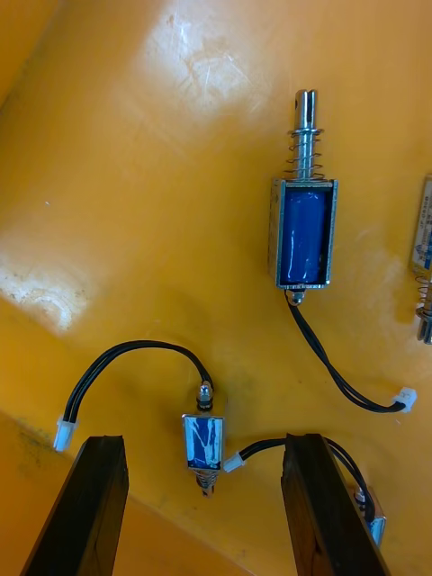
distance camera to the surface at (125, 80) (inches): 3.9
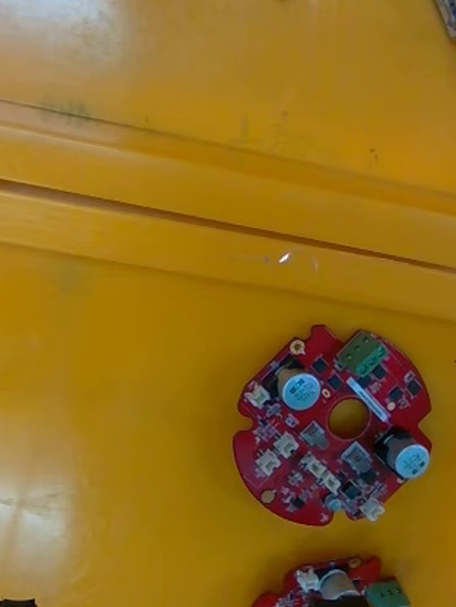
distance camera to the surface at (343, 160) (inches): 9.5
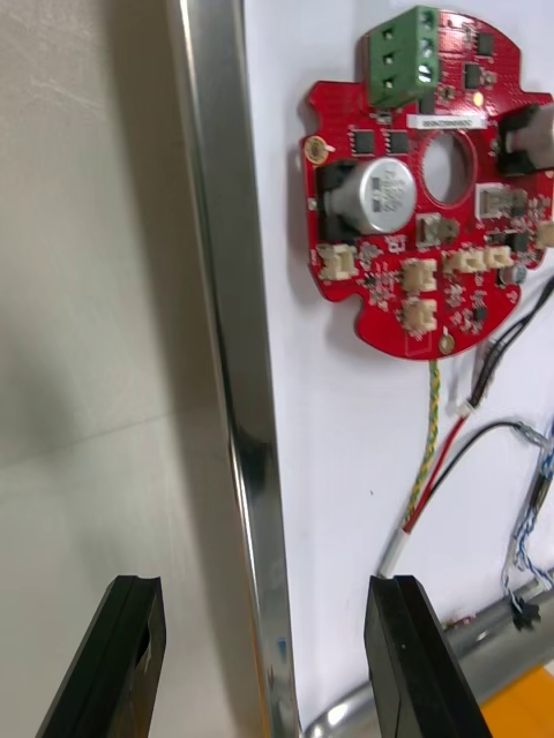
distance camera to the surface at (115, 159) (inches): 4.0
